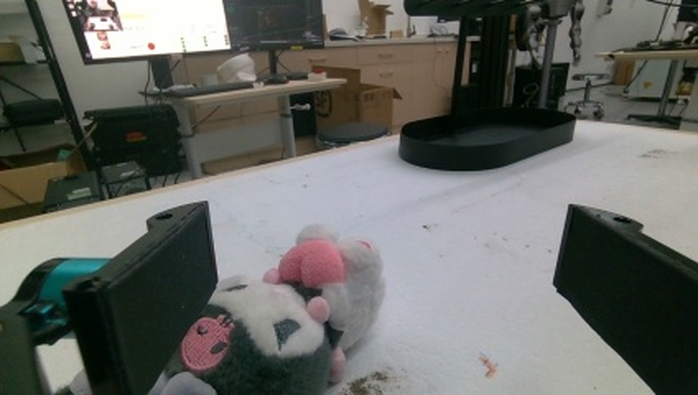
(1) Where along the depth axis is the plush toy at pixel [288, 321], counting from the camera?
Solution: Somewhere near 129 millimetres.
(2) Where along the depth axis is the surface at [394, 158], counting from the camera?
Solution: Somewhere near 467 millimetres.
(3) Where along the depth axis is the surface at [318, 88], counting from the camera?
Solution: Somewhere near 1715 millimetres.
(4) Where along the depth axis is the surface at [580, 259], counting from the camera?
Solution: Somewhere near 88 millimetres.
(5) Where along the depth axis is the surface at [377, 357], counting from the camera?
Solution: Somewhere near 169 millimetres.
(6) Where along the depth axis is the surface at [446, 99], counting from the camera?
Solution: Somewhere near 3399 millimetres.
